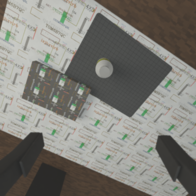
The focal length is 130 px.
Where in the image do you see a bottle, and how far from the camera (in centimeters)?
[104,68], 35.7 centimeters

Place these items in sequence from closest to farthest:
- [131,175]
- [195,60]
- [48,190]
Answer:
[131,175] < [195,60] < [48,190]

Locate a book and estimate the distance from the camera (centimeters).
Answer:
(55, 91), 50.5 centimeters

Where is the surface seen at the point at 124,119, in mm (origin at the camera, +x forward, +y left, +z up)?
(581, -123, -99)

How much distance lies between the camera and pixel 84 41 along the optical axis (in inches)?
18.18

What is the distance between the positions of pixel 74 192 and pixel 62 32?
8.686 feet

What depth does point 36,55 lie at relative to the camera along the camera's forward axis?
0.487 meters

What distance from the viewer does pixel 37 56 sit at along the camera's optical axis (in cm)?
48.8

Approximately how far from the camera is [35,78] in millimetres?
487

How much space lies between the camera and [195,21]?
123.6cm

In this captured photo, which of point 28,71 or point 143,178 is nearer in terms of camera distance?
point 28,71

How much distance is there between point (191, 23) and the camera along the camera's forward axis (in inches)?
48.91

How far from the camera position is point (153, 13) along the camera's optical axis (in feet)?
4.005

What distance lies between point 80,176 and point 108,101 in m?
2.032

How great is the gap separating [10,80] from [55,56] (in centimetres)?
22.2

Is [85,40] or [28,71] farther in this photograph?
[28,71]

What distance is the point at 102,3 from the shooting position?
120.2 cm

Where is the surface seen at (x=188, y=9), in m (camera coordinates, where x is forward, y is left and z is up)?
(1.201, -0.863, 0.843)

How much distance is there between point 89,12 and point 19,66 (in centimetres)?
33.5
